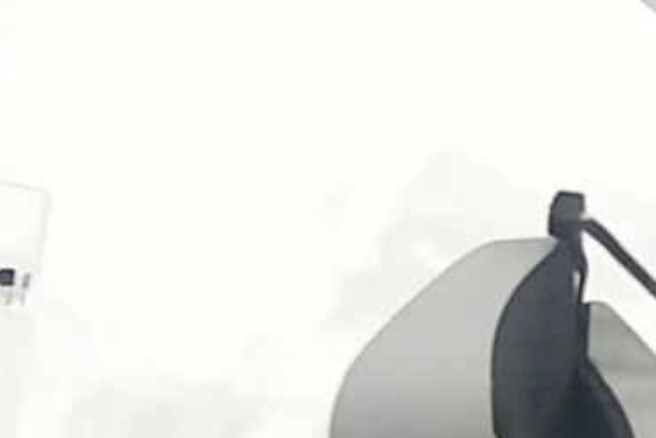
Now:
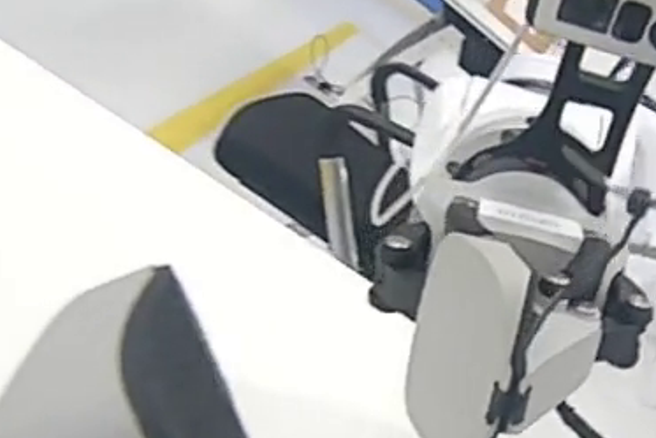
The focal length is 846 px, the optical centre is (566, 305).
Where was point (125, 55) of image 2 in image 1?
out of view
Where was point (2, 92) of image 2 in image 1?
out of view
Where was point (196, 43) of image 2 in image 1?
out of view
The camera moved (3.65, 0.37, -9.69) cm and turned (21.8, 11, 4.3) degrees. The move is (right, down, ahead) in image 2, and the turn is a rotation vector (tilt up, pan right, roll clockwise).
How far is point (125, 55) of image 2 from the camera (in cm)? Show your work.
Same point in image 1: out of view, so can't triangulate
Depth ≈ 262.7 cm
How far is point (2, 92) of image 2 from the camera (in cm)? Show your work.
Same point in image 1: out of view, so can't triangulate
Depth ≈ 59.9 cm
